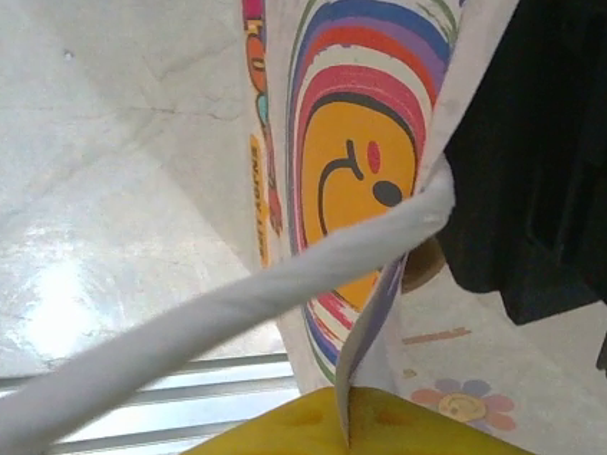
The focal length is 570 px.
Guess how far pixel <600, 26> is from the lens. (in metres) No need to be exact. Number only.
0.07

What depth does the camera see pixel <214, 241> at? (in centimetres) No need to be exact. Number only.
33

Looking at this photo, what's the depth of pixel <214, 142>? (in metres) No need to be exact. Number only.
0.31

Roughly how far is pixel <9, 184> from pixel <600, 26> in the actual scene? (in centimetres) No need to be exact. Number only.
28

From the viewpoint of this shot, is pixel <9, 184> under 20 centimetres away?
No.

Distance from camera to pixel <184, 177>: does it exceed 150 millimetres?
Yes.

